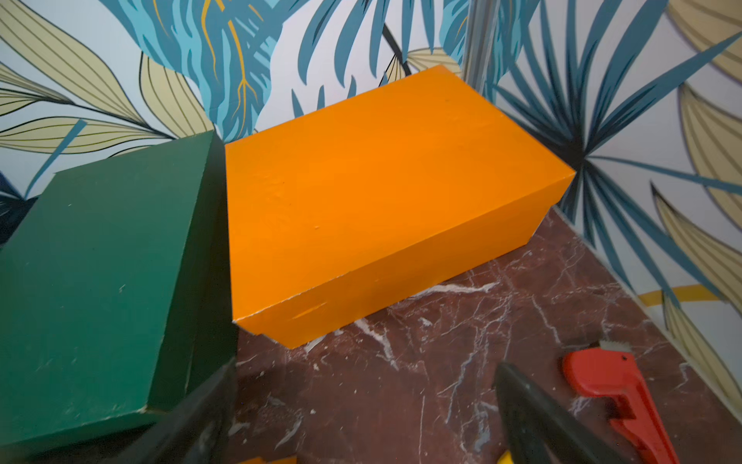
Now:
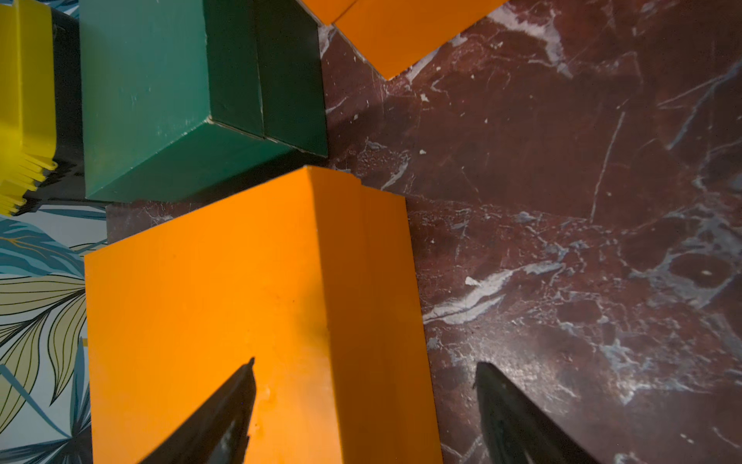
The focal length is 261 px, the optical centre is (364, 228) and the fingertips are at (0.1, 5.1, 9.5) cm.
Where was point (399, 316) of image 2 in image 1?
out of view
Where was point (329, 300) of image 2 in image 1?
out of view
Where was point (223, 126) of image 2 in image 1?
[152, 412]
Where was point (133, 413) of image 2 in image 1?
out of view
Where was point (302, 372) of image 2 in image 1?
out of view
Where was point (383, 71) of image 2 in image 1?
[286, 344]
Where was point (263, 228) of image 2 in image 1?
out of view
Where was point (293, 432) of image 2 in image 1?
out of view
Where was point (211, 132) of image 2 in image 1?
[136, 417]
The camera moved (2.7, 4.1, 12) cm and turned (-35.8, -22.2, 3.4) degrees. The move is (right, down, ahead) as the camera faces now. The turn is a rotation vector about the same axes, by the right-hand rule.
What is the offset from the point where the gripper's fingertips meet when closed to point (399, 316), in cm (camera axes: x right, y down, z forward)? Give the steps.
Match in image 1: out of view, so can't triangulate
Depth by eye ≈ 18.0 cm
Right of the camera ≈ 2.4 cm
Down from the camera ≈ 5.7 cm
Offset = (right, down, depth) − fingertips = (2.4, 5.7, 18.0) − (0.1, 5.1, 9.5) = (2.3, 0.6, 8.5) cm
If I closed now, would that point be between the fingertips? no
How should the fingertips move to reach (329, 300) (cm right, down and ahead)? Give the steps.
Match in image 1: out of view, so can't triangulate
Depth by eye ≈ 12.2 cm
Right of the camera ≈ -1.6 cm
Down from the camera ≈ 3.2 cm
Offset = (right, down, depth) − fingertips = (-1.6, 3.2, 12.2) − (0.1, 5.1, 9.5) = (-1.7, -1.9, 2.7) cm
If I closed now, would that point be between the fingertips? no
